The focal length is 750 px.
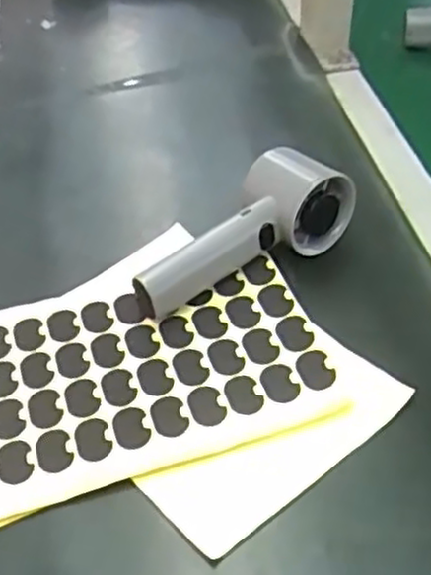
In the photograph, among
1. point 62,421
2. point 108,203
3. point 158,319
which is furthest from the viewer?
point 108,203

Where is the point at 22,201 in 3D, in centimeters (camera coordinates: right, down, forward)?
(-15.4, -6.7, 60.6)

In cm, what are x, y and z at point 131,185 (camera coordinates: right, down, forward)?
(-6.7, -7.9, 60.7)

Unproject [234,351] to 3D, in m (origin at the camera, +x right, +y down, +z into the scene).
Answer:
(0.011, 0.039, 0.451)

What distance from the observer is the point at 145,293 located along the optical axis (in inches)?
18.23

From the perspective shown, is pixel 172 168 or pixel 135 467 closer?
pixel 135 467

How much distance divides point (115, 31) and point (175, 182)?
1.051 ft

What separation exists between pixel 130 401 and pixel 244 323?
8.9 cm

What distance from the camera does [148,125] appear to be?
26.72 inches

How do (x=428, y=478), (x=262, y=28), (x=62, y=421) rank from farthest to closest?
(x=262, y=28) > (x=62, y=421) > (x=428, y=478)

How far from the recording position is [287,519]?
0.37m

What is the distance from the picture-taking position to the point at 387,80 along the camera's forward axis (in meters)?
0.81

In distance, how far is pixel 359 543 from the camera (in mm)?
360

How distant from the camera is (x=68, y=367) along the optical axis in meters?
0.46

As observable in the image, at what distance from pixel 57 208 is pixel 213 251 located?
0.546 feet

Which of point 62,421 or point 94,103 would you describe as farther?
point 94,103

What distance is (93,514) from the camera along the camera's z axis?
38.3 cm

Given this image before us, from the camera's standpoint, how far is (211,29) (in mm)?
822

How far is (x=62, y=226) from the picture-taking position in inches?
22.49

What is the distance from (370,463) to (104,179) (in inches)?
13.40

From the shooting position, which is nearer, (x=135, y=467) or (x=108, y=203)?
(x=135, y=467)

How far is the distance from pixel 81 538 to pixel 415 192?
362 mm

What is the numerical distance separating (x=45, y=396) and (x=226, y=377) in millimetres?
107
